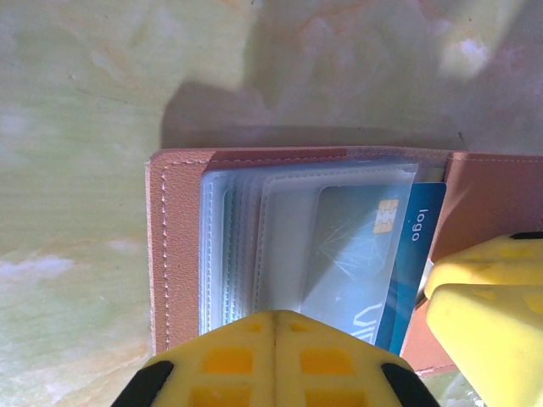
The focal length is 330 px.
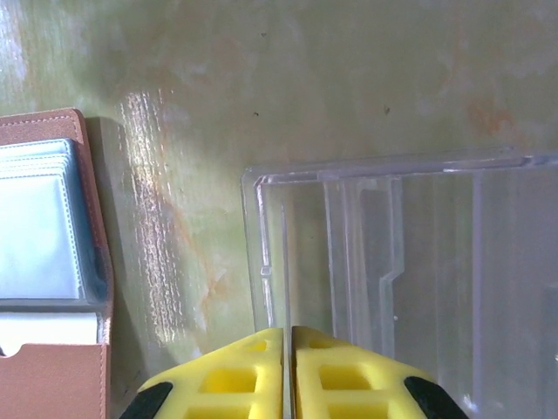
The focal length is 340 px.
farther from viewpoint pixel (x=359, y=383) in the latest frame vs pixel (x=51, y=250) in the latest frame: pixel (x=51, y=250) in the latest frame
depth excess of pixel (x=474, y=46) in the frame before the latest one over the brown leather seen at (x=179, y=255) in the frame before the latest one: 3.6 cm
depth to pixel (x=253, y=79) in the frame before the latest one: 8.5 cm
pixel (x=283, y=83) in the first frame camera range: 8.9 cm
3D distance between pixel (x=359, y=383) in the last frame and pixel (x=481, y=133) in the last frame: 9.3 cm
